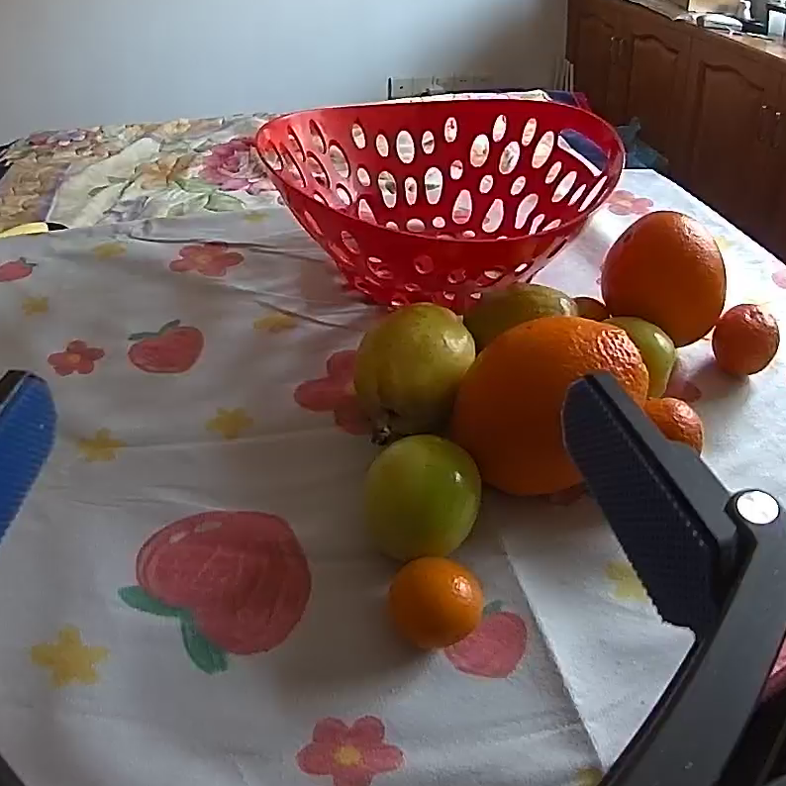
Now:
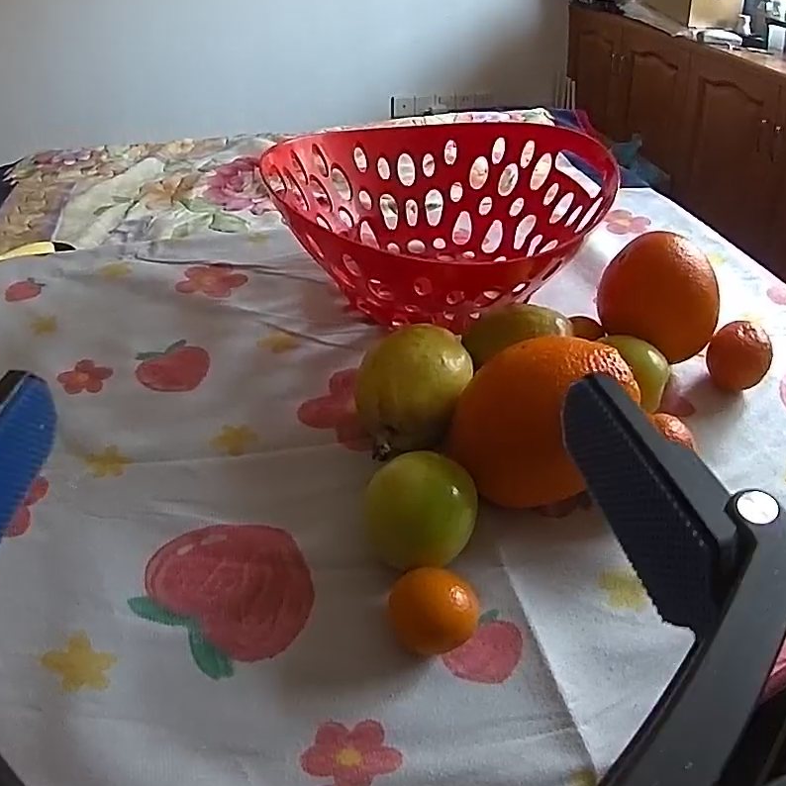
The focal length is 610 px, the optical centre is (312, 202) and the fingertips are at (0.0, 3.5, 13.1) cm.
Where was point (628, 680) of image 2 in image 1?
[635, 675]
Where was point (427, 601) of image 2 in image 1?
[429, 594]
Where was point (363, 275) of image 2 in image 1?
[362, 253]
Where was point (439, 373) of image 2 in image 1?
[440, 354]
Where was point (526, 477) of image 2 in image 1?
[530, 464]
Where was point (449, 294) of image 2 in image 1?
[451, 273]
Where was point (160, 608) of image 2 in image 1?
[153, 599]
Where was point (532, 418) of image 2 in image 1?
[536, 401]
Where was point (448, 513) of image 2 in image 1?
[451, 501]
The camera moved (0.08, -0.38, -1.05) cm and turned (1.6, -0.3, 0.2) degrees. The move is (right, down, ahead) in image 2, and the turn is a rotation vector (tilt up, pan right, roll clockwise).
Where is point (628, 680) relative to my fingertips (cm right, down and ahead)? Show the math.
Same point in image 1: (635, 675)
Lens distortion: too large to triangulate
Depth ~ 16.3 cm
Right of the camera ~ 12.8 cm
Down from the camera ~ 19.3 cm
Offset = (right, down, depth) - fingertips = (12.8, 19.3, 16.3) - (0.0, 3.5, 13.1) = (12.8, 15.8, 3.2) cm
Between the fingers? no
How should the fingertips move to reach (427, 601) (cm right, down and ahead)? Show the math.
Same point in image 1: (429, 594)
Lens distortion: too large to triangulate
Depth ~ 18.9 cm
Right of the camera ~ 4.3 cm
Down from the camera ~ 14.9 cm
Offset = (right, down, depth) - fingertips = (4.3, 14.9, 18.9) - (0.0, 3.5, 13.1) = (4.3, 11.4, 5.8) cm
Between the fingers? no
